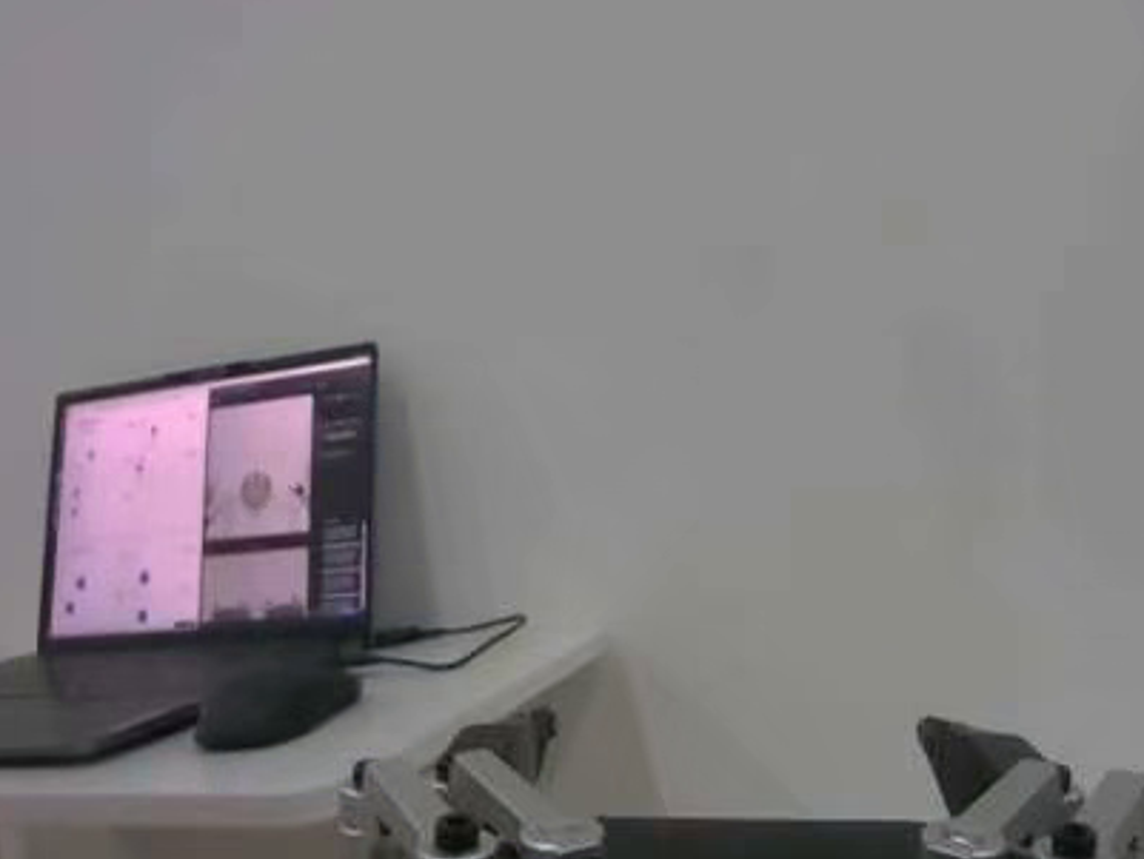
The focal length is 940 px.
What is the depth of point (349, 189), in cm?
81.2
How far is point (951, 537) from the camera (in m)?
0.671
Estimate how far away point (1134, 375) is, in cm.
63.0
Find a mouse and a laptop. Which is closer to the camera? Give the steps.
Mouse: pixel (272, 706), depth ~ 51.8 cm
Laptop: pixel (206, 575), depth ~ 80.7 cm
Comparison: 51.8 < 80.7
Answer: mouse
